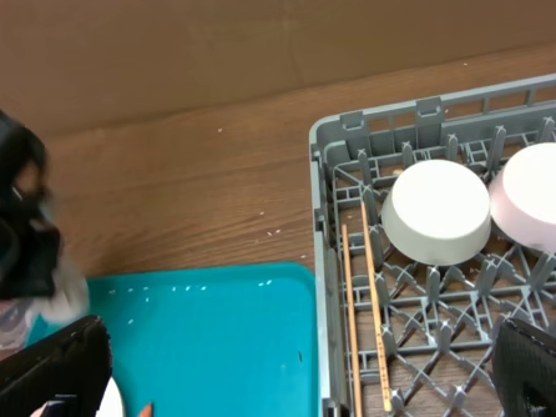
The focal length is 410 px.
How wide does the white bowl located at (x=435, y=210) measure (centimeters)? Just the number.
10.7
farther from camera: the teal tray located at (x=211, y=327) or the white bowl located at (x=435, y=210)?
teal tray
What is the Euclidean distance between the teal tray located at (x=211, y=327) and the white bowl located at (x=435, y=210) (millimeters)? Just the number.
306
